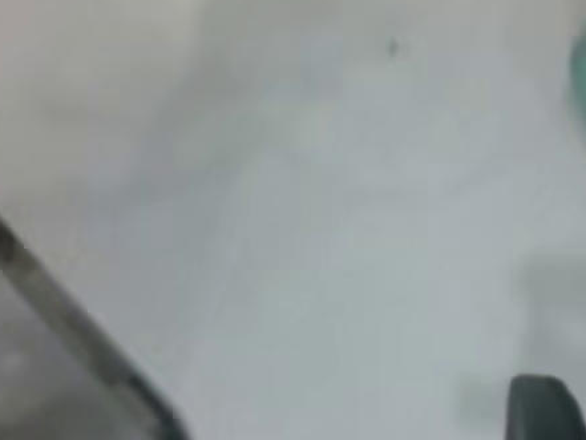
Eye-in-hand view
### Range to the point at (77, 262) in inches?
About 20 inches

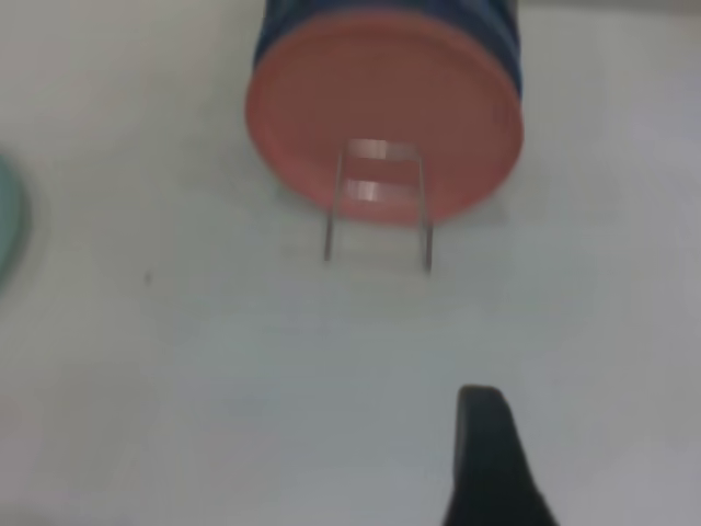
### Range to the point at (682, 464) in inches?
About 19 inches

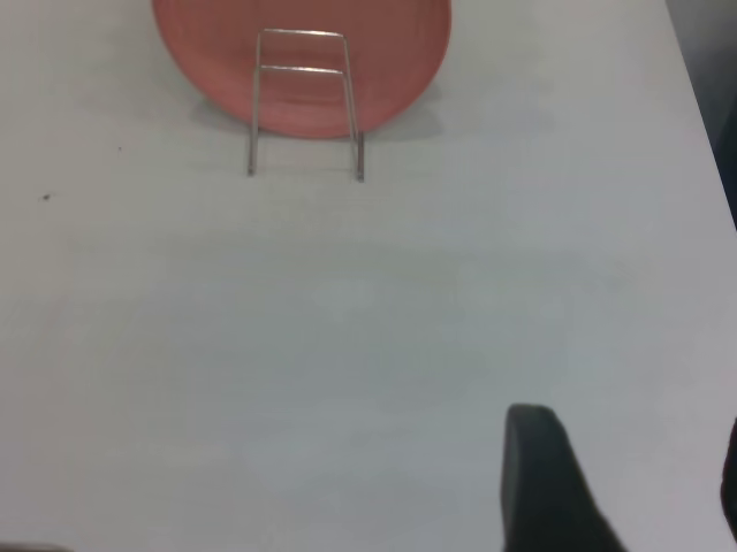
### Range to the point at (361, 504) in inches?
About 17 inches

